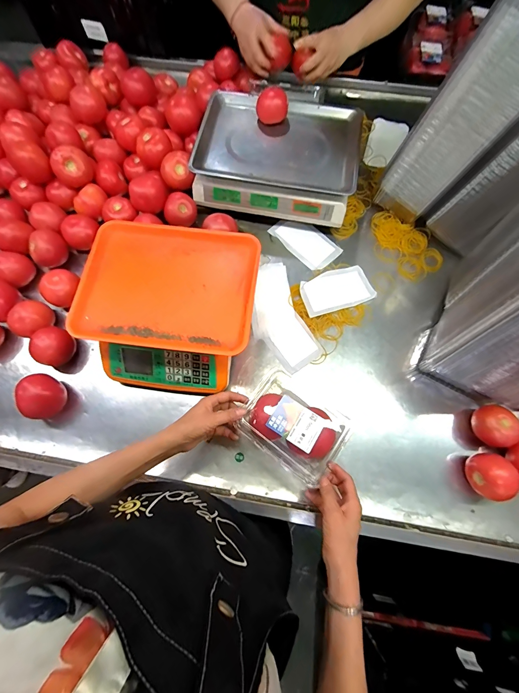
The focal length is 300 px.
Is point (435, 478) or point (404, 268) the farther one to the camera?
point (404, 268)

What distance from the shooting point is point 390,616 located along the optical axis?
3.018ft

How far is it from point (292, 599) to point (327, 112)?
163.1cm

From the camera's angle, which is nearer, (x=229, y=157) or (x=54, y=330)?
(x=54, y=330)

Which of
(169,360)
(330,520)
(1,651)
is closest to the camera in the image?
(1,651)

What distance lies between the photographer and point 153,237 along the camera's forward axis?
0.556m

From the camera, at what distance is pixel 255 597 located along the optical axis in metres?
0.275

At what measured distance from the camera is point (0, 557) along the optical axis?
0.209m

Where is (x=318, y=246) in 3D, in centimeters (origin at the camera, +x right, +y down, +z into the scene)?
(13.8, -23.3, 70.0)

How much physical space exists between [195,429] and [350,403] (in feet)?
0.988

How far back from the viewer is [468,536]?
500 millimetres

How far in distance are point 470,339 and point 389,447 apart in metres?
0.234

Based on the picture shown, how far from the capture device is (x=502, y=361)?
0.446m

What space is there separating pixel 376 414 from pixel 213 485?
0.327 m

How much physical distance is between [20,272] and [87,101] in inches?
17.27

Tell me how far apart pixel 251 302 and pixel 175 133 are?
51.1 cm

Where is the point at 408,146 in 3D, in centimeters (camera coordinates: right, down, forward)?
(28.3, -38.0, 56.9)

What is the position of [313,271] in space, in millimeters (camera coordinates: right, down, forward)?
(118, -164, 659)

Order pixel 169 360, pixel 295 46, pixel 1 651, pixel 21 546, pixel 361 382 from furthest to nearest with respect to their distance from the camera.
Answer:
pixel 295 46 → pixel 361 382 → pixel 169 360 → pixel 21 546 → pixel 1 651

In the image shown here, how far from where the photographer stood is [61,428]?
0.567 meters

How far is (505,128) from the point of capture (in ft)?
1.529

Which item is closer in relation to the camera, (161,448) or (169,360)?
(161,448)

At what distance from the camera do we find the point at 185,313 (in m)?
0.517
